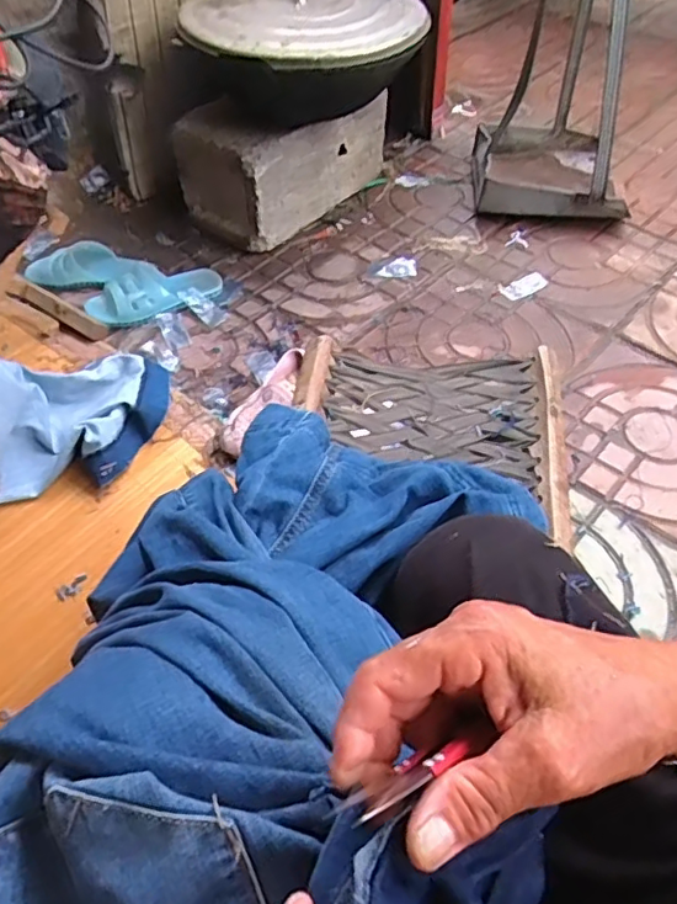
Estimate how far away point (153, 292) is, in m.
1.117
